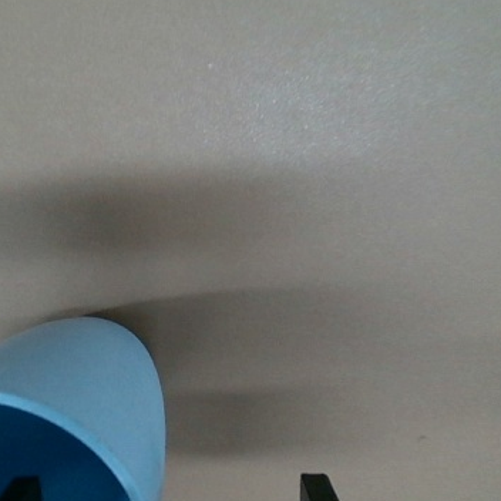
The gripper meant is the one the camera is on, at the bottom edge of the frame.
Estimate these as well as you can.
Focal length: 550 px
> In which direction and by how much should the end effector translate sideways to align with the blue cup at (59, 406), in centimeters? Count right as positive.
-2.5
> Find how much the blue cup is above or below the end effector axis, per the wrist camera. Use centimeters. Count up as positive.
+3.7
